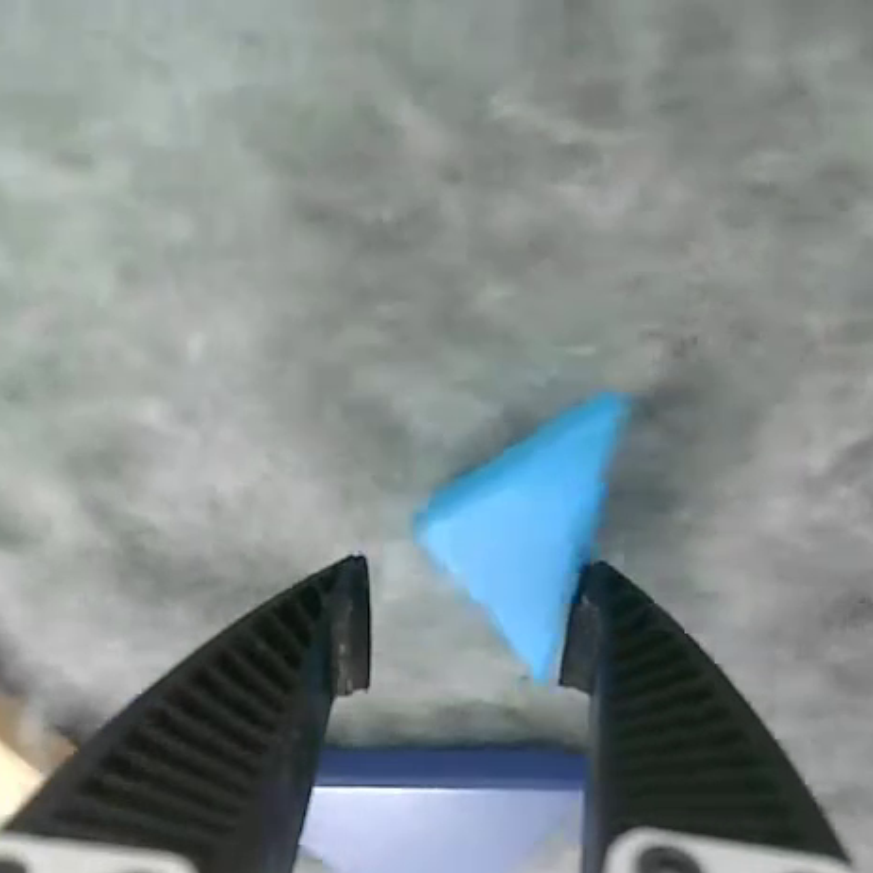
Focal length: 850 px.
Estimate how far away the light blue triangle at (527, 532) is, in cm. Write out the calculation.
Real size ≈ 2.5 cm
Endpoints: (415, 517), (593, 541)
Size in pixels = √((593 − 415)² + (541 − 517)²) = 180 px
Depth = focal length × real size ÷ size in pixels = 850 × 2.5 ÷ 180 = 11.8 cm
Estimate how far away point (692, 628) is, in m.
0.133
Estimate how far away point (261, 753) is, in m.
0.089
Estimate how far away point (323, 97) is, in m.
0.105
